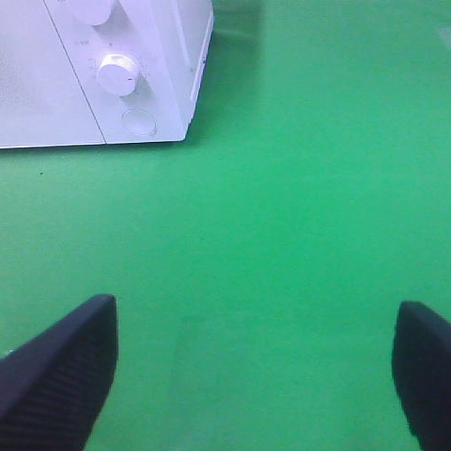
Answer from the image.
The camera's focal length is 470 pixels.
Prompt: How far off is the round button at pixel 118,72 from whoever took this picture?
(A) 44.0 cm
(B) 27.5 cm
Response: A

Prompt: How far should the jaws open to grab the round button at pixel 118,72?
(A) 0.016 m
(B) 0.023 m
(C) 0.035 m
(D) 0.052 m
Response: C

